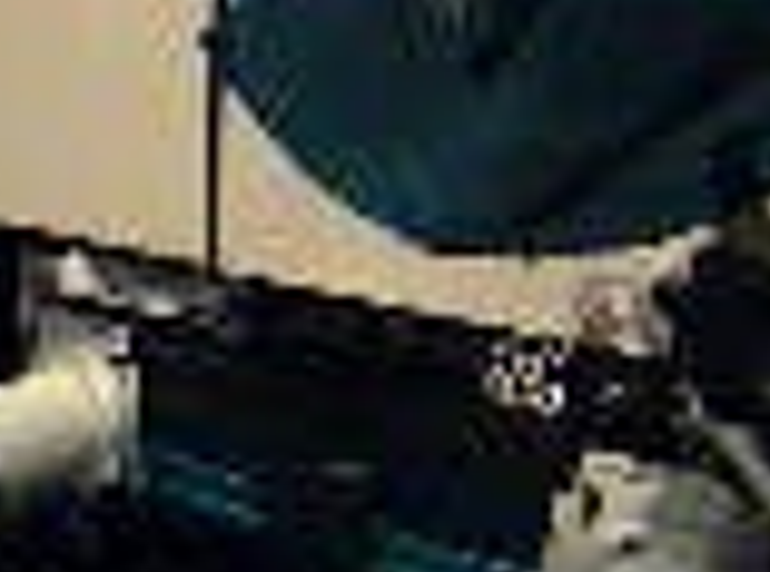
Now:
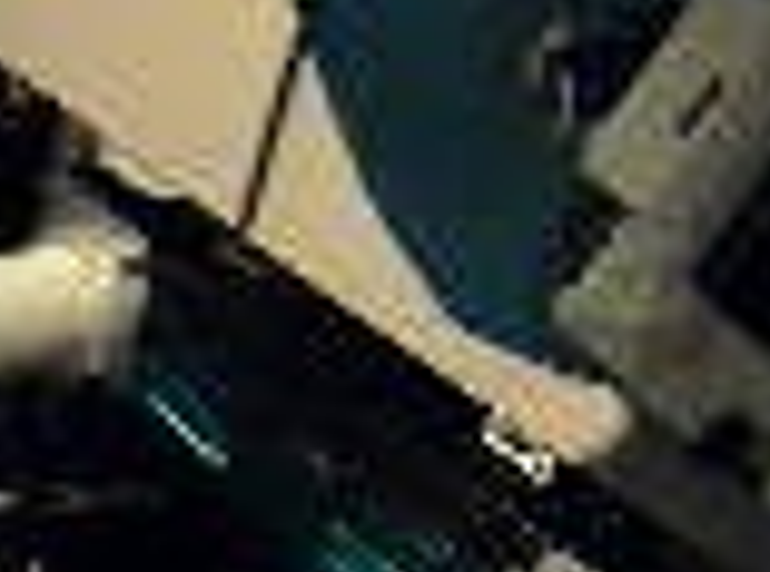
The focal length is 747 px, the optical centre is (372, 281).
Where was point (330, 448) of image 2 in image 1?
[356, 453]
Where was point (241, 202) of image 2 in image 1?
[203, 247]
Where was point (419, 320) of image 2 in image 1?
[386, 272]
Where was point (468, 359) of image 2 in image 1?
[444, 287]
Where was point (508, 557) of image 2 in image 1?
[552, 481]
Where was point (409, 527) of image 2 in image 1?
[451, 500]
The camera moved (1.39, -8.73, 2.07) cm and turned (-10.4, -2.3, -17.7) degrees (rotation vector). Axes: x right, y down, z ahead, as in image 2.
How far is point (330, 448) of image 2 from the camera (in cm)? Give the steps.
Match in image 1: (356, 453)
Lens distortion: small
With the camera's turn undone = (356, 453) rotated by (10.4, 2.3, 17.7) degrees = (356, 308)
Parallax in y = 308 − 448 = -140 px
Pixels from centre = 308 − 281 = 27 px
Depth = (focal length × move down − pixels from centre × move ahead) / parallax = (747 × (-8.73) − 27 × 2.07) / (-140) = (-6521.31 − 55.89) / (-140) = -6577.2 / (-140) = 47.0 cm
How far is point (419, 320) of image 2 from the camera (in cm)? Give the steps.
Match in image 1: (386, 272)
Lens distortion: small
With the camera's turn undone = (386, 272) rotated by (10.4, 2.3, 17.7) degrees = (439, 146)
Parallax in y = 146 − 320 = -174 px
Pixels from centre = 146 − 281 = -135 px
Depth = (focal length × move down − pixels from centre × move ahead) / parallax = (747 × (-8.73) − (-135) × 2.07) / (-174) = (-6521.31 − (-279.45)) / (-174) = -6241.86 / (-174) = 35.9 cm
